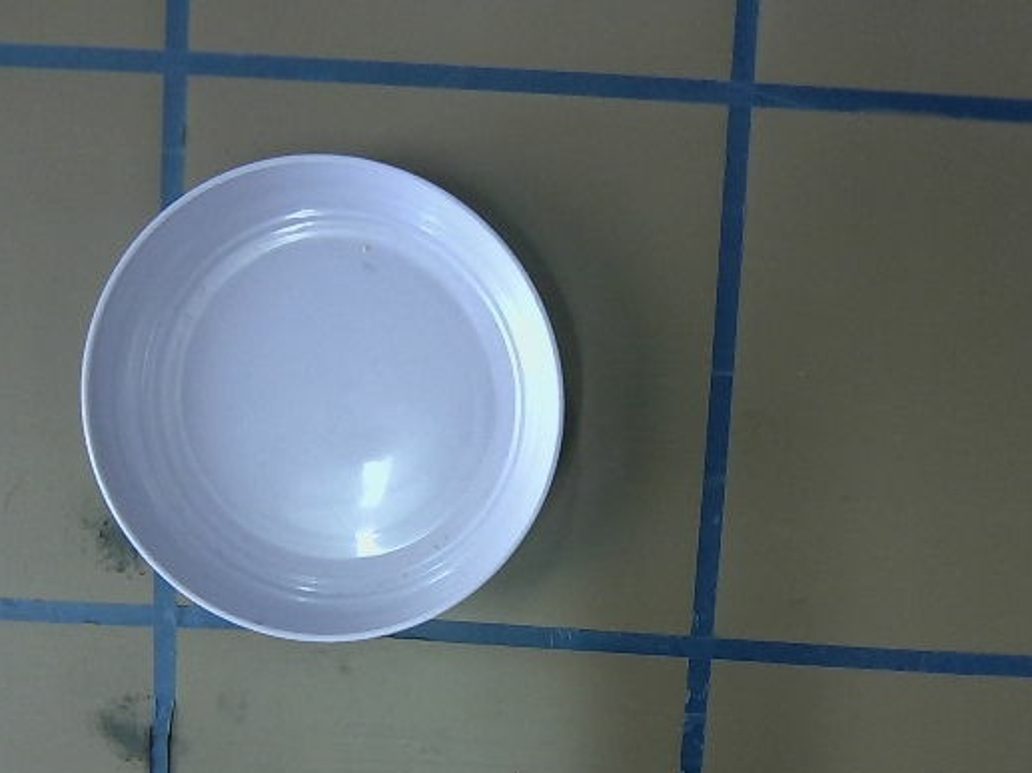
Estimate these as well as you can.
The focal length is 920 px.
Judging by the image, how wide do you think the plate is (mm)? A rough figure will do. 202 millimetres
